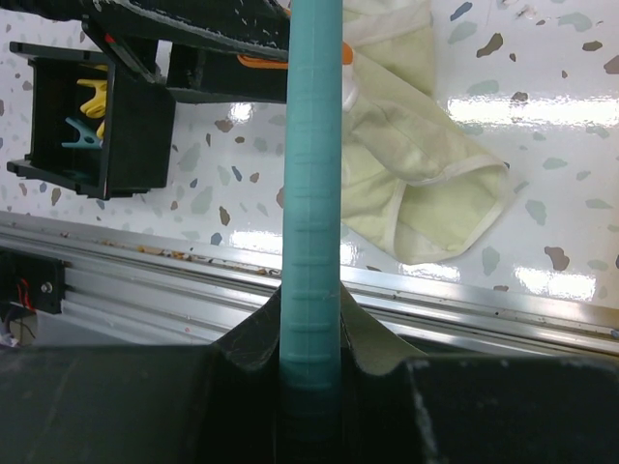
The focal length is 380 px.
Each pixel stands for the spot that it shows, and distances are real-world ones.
- Tell me how far it is between the point at <235, 81> and the point at <410, 203>. Roughly is fine.
- Approx. 0.16m.
- What's the distance from my viewpoint to the point at <194, 218>? Roughly is fine.
- Approx. 0.38m.
- Is it the case that the point at <559, 191> is closer to the camera than the point at <235, 81>? Yes or no?
- No.
- Give me the depth of the point at <394, 21>. Roughly is fine.
- Approx. 0.28m.
- Please tell me the depth of the point at <410, 203> as seen from the camera. Roughly is fine.
- Approx. 0.30m.
